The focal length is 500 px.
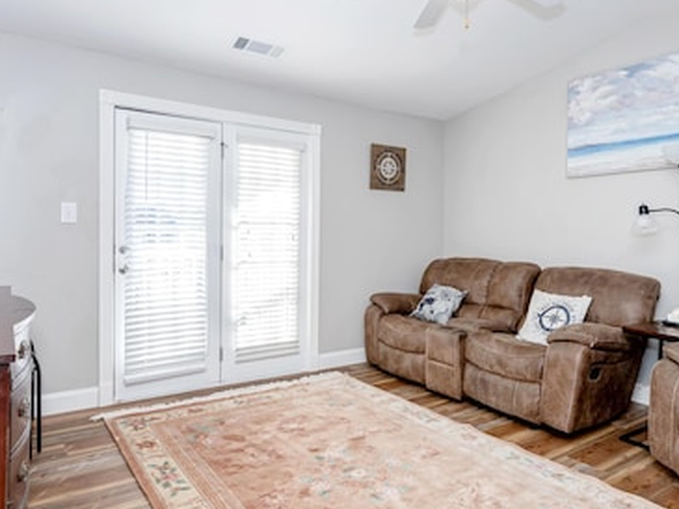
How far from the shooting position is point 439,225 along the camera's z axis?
5191mm

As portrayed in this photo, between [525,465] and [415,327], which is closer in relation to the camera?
[525,465]

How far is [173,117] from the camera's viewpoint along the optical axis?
3.69 m

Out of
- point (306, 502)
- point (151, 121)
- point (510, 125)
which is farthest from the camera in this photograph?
point (510, 125)

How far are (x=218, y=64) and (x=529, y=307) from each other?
2.92 meters

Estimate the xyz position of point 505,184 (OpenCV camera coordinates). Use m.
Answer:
(1.51, -0.63, 4.51)

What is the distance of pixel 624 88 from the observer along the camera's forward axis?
3570 mm

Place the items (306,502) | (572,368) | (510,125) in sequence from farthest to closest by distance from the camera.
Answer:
(510,125)
(572,368)
(306,502)

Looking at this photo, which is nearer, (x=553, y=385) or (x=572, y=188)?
(x=553, y=385)

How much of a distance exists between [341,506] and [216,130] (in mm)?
2816

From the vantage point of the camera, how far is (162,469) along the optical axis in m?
2.49

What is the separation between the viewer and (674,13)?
3317 millimetres

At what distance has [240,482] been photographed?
2354mm

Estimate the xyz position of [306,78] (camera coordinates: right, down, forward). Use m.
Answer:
(-0.25, -1.37, 3.99)

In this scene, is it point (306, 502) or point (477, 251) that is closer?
point (306, 502)

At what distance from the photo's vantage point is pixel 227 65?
3688 mm

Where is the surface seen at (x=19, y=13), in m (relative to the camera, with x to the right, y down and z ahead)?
(-1.80, -1.36, 2.97)

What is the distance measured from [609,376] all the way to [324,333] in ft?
7.56

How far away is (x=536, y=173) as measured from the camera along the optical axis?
422cm

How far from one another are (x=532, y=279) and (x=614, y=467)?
1.72 meters

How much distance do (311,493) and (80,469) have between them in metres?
1.20

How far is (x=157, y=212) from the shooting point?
3644 millimetres

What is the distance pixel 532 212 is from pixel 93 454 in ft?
12.0
